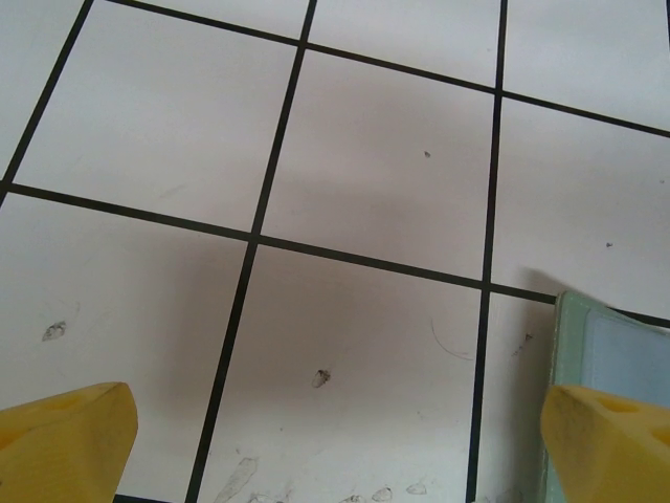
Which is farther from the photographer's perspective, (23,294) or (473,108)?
(473,108)

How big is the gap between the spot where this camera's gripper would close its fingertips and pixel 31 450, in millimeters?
57

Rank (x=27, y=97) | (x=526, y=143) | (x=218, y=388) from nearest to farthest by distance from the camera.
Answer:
(x=218, y=388) < (x=27, y=97) < (x=526, y=143)

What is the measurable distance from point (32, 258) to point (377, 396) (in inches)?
5.56

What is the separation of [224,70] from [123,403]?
0.501ft

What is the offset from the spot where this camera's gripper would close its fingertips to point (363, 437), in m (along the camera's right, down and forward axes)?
(0.010, 0.034, 0.060)

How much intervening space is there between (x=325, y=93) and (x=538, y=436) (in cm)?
17.2

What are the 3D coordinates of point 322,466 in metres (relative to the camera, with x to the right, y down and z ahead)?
(-0.004, 0.077, 0.149)

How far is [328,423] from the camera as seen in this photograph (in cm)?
15.3

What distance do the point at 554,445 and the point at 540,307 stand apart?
9.9 cm

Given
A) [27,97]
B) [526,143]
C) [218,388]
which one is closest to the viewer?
[218,388]

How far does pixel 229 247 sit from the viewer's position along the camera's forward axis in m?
0.17

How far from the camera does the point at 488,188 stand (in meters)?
0.19

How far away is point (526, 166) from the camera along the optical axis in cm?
19.5

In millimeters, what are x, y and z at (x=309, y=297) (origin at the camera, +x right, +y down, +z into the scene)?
(-9, 17, 165)

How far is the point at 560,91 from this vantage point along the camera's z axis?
0.21 metres

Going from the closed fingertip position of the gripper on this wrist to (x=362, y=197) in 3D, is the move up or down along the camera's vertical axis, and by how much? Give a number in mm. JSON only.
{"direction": "up", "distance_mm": 59}

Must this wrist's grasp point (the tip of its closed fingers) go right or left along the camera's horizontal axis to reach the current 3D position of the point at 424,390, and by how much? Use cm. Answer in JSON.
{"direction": "right", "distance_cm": 3.4}

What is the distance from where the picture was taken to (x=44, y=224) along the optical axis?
6.29 inches

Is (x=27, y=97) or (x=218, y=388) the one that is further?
(x=27, y=97)

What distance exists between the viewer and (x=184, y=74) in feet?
0.61

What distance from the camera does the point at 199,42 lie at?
19.1 centimetres

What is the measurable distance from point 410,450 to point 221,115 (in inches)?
6.22

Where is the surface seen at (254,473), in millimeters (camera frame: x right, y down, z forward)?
(-28, 77, 146)

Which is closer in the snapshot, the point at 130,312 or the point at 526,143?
the point at 130,312

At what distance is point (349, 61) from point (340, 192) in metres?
0.07

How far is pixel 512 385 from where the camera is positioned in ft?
0.54
